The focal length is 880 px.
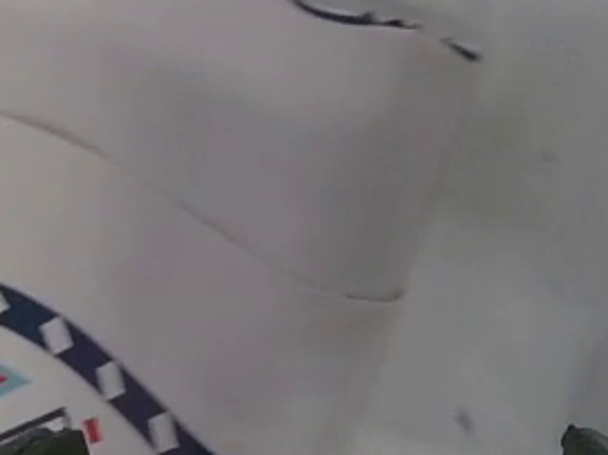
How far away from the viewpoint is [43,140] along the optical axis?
6.99 inches

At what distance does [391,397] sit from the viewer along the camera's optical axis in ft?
0.52

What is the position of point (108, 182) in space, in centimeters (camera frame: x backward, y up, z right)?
(-17.4, 0.8, -3.8)

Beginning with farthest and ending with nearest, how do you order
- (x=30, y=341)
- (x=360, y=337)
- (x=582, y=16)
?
(x=30, y=341)
(x=360, y=337)
(x=582, y=16)

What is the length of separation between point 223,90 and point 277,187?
0.02 metres

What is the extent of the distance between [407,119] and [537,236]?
1.13 inches

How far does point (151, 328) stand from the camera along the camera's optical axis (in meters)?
0.17

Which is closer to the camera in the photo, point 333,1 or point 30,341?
point 333,1

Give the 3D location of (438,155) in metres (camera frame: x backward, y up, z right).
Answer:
(-0.148, 0.012, 0.022)

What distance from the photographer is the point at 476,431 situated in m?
0.15

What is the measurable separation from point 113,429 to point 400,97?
0.09m

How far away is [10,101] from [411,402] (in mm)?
98

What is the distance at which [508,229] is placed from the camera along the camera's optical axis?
14.6 centimetres

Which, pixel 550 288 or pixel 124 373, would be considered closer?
pixel 550 288

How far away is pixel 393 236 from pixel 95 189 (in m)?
0.06

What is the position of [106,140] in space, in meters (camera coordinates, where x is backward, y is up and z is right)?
(-0.172, 0.016, -0.038)

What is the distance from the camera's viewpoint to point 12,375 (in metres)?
0.19

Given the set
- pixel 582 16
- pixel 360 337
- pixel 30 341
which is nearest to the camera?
pixel 582 16

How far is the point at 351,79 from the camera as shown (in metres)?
0.15

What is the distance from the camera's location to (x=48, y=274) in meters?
0.18

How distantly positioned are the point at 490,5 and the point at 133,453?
0.349 feet

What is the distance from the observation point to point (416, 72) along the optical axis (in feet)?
0.48

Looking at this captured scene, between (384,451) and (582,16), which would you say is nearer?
(582,16)
